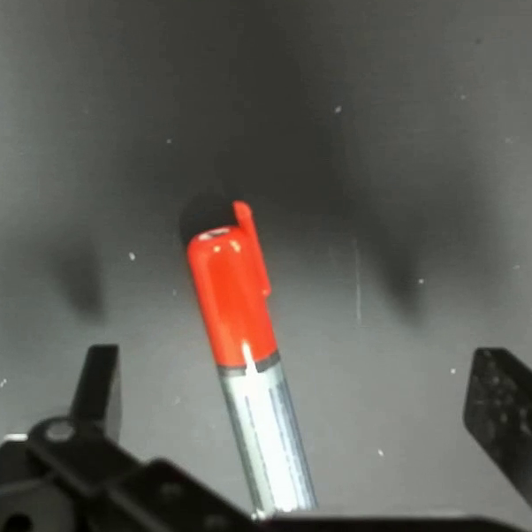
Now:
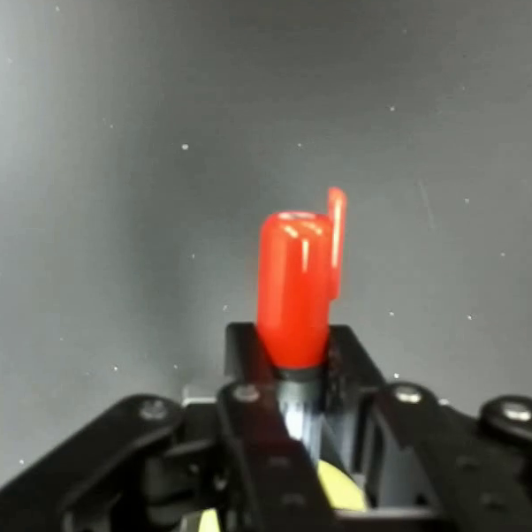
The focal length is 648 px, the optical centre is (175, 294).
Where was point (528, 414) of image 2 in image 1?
on the gripper
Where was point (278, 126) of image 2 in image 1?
[138, 101]
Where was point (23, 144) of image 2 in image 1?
out of view
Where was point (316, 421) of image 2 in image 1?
moved
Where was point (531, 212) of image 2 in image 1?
[511, 315]
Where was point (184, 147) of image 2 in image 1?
out of view
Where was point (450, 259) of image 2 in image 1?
[372, 364]
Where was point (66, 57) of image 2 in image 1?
out of view
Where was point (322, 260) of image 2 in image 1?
moved
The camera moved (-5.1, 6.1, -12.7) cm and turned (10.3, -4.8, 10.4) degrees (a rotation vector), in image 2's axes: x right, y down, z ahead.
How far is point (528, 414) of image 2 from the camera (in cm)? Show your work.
Same point in image 1: it moves with the camera, so can't triangulate
Estimated depth ≈ 11.8 cm
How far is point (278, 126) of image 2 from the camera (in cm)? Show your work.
Same point in image 1: (138, 101)
Lens distortion: small
Corrected for the turn = (138, 101) rotated by (-10.3, 4.8, -10.4) degrees = (170, 227)
Parallax in x = 170 - 278 = -108 px
Pixels from centre = 170 - 175 = -5 px
Depth = (focal length · move right - pixels from centre · move ahead) / parallax = (648 · (-5.1) - (-5) · (-12.7)) / (-108) = (-3304.8 - 63.5) / (-108) = -3368.3 / (-108) = 31.2 cm
